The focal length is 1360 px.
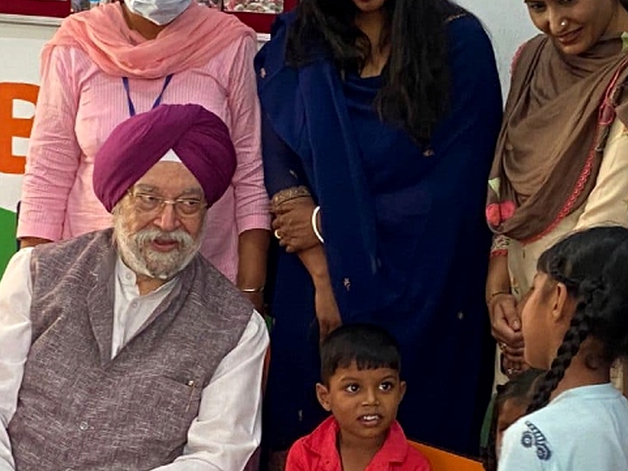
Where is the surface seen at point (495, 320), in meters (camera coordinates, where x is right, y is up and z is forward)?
(0.43, -0.20, 3.21)

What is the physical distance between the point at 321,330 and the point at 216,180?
510 millimetres

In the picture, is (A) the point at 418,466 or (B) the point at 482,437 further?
(B) the point at 482,437

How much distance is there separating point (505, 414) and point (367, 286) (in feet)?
1.99

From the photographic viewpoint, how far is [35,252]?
3.17m

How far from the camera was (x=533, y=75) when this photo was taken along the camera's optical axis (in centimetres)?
327

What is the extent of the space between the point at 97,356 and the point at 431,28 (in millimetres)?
1135

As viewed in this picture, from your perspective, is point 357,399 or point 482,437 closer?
point 357,399

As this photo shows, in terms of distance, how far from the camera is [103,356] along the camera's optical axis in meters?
3.04

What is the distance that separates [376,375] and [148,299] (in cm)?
55

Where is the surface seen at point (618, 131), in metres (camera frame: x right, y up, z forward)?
(0.67, 0.23, 3.01)

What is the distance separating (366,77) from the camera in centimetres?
342

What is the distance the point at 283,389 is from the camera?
3530mm

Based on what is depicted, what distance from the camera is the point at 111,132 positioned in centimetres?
336

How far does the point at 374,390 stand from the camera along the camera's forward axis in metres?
3.06

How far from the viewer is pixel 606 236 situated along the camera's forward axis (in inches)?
92.3

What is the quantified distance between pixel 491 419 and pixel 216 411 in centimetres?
84

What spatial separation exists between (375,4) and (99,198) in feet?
2.70

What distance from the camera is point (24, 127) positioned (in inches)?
168

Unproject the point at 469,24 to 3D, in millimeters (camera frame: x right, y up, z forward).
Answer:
(386, 524, 3404)
